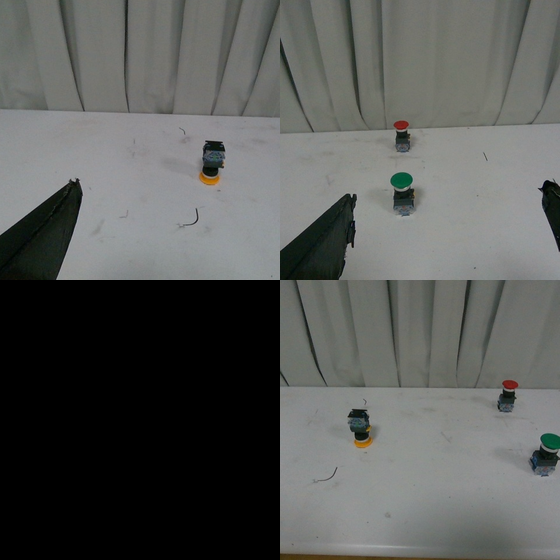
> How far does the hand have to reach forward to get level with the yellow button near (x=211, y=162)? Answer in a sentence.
Along where the gripper points, the separation between its tips and the yellow button near (x=211, y=162) is 11.0 in.
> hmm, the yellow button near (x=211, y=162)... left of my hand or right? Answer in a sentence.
The side of the gripper that the yellow button near (x=211, y=162) is on is the right.
